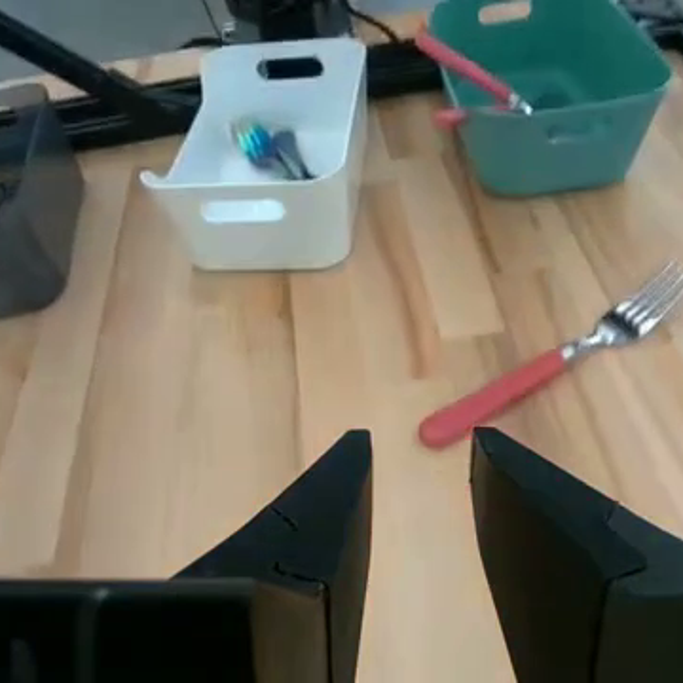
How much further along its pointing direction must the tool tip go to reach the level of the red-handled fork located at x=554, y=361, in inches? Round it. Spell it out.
Ten inches.
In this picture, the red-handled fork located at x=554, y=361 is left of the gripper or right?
Right.
